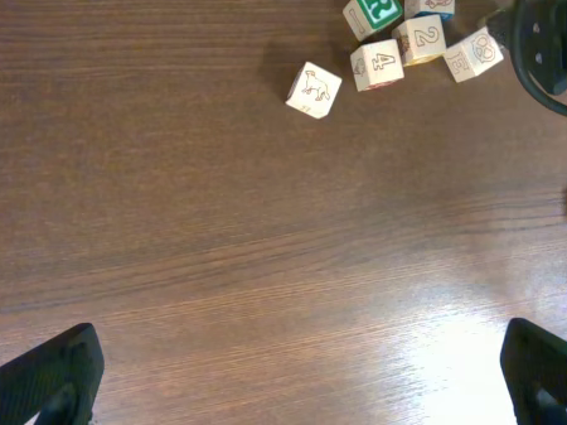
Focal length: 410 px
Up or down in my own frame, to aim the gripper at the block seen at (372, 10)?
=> Up.
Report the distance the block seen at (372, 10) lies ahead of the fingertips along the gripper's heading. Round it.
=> 27 cm.
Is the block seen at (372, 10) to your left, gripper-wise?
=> No.
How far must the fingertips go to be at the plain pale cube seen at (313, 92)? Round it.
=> 24 cm.
